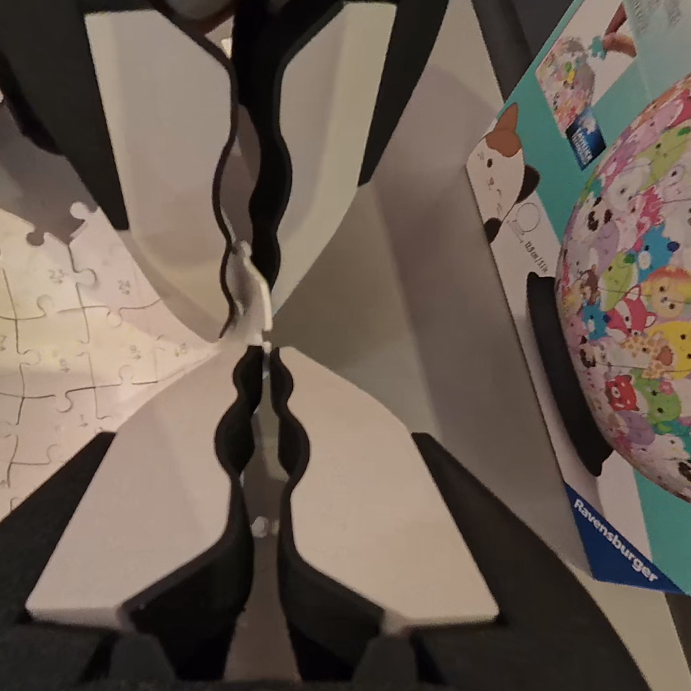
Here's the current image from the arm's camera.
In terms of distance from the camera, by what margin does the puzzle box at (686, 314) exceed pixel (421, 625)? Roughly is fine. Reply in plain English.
Estimated 9 centimetres.
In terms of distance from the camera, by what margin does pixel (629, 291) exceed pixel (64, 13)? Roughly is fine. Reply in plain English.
Estimated 9 centimetres.
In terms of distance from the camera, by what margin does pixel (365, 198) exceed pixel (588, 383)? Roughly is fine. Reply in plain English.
Estimated 4 centimetres.
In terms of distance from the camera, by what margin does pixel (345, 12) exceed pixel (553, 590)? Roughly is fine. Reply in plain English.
Estimated 4 centimetres.
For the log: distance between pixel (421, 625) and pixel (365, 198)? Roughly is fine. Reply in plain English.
Around 20 centimetres, point to point.
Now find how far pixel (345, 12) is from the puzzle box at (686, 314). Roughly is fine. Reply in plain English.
Around 12 centimetres, point to point.
